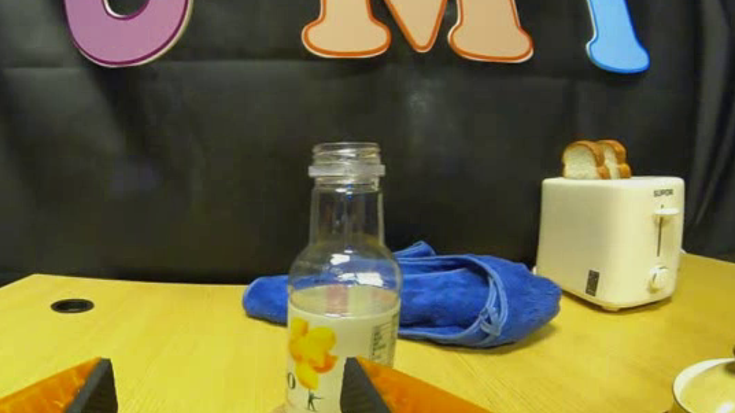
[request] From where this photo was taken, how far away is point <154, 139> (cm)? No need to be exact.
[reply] 49
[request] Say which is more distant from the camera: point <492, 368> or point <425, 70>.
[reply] point <425, 70>
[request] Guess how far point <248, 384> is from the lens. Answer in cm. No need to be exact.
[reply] 29
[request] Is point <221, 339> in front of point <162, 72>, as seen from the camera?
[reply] yes
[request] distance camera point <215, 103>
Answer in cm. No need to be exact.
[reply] 50
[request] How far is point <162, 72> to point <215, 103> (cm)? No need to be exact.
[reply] 8
